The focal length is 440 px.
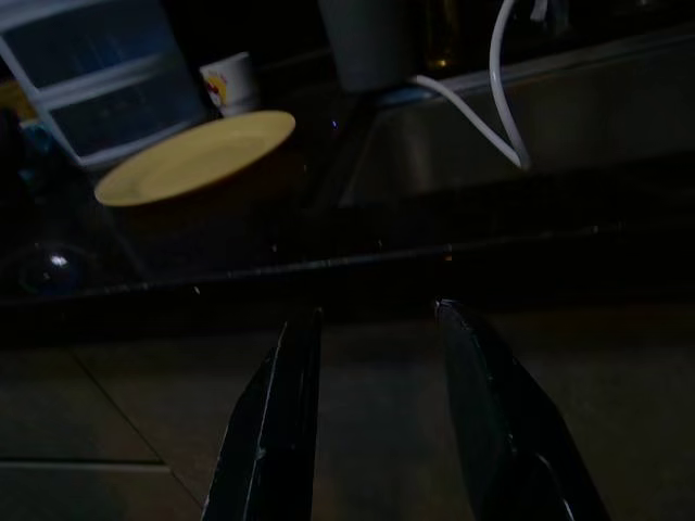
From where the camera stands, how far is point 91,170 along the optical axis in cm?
63.9

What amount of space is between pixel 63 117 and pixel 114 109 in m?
0.069

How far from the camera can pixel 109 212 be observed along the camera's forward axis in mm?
428

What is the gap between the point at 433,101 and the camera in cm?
60.9

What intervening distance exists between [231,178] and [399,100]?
0.321m

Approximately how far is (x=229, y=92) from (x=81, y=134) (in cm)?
21.8

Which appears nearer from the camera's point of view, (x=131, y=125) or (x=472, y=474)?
(x=472, y=474)

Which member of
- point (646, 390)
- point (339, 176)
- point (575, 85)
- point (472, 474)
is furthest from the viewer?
point (575, 85)

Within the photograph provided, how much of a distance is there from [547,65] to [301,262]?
20.07 inches

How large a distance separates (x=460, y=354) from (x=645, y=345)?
0.685 feet

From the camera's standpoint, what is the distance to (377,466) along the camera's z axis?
362 millimetres

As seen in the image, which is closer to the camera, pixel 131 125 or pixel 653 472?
pixel 653 472

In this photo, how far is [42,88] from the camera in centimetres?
59.8

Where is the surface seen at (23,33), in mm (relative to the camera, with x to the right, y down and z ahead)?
(-424, -284, 575)

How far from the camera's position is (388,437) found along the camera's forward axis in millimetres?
338

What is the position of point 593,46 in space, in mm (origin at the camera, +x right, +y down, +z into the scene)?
(318, -266, 569)

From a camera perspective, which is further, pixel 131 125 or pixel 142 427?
pixel 131 125

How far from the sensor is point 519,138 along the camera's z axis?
1.465ft

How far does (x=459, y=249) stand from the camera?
8.40 inches

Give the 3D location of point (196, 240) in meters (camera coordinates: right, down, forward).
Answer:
(-0.109, -0.008, 0.315)

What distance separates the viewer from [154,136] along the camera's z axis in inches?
25.44

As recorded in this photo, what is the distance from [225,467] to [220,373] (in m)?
0.291

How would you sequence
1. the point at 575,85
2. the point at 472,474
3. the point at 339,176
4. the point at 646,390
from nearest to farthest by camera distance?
the point at 472,474, the point at 646,390, the point at 339,176, the point at 575,85
